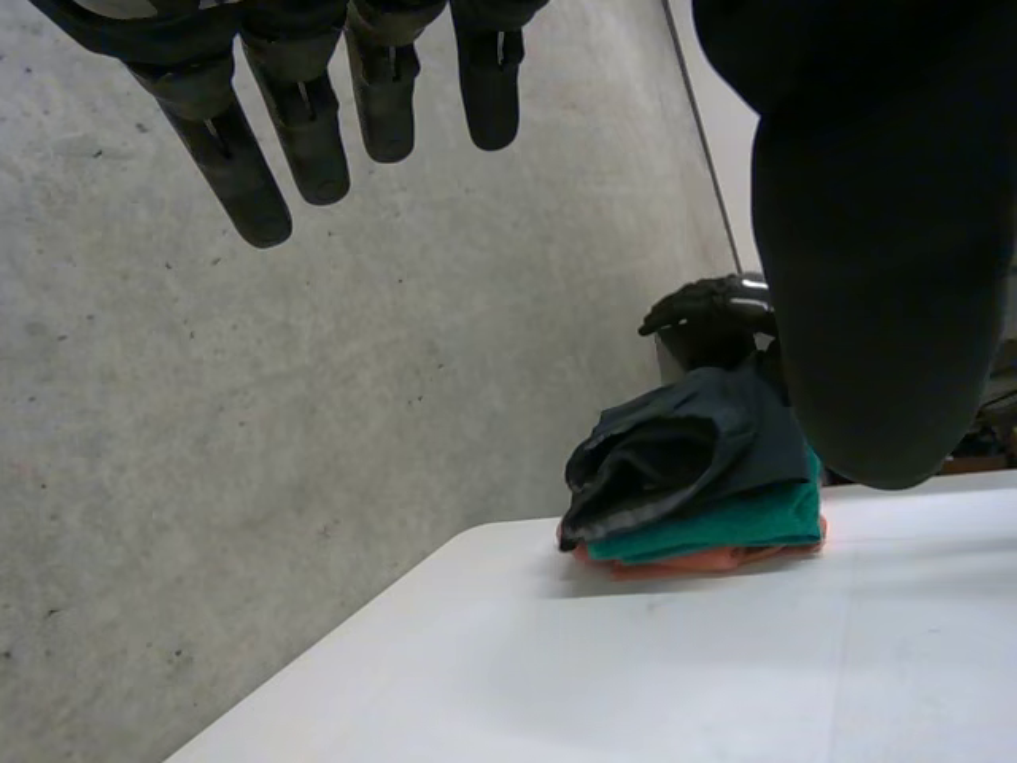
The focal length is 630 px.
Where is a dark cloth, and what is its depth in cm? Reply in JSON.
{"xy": [715, 436], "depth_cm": 50.3}
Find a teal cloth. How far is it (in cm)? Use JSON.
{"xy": [779, 515], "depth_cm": 51.5}
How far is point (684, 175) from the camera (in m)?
2.254
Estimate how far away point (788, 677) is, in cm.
40.2
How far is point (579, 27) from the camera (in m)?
1.692
